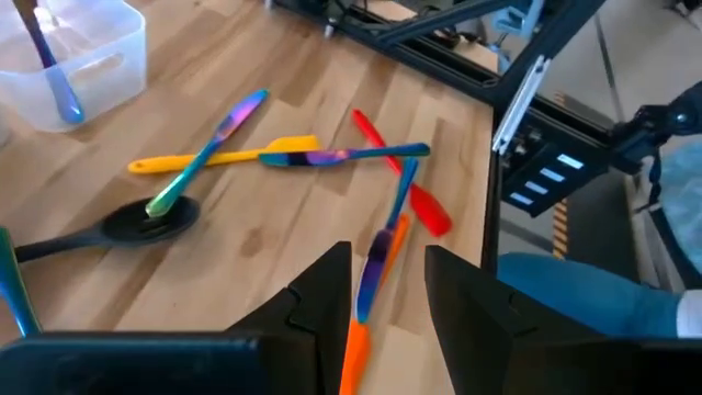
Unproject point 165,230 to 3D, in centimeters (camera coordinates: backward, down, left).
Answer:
(-31.9, 2.8, 17.0)

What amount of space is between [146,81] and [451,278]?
46.2 cm

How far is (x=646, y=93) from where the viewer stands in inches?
109.84

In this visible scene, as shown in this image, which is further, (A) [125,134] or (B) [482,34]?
(B) [482,34]

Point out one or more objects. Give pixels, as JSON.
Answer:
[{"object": "orange spatula", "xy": [353, 353]}]

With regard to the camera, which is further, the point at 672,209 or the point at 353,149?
the point at 672,209

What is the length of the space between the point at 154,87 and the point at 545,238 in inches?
68.75

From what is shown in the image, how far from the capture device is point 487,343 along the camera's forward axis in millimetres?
65

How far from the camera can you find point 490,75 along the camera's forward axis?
634mm

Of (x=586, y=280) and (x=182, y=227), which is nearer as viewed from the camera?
(x=182, y=227)

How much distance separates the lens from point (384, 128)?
504 millimetres

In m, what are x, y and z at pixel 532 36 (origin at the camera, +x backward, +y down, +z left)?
(-0.536, -0.249, -0.273)

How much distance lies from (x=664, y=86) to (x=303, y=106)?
3721 mm

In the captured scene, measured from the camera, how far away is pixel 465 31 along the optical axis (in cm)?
71.6

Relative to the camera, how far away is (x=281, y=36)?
54.2 cm

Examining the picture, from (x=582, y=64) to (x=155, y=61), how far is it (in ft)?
10.56

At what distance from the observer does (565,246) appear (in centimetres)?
170.3

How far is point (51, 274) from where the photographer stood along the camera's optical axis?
289mm
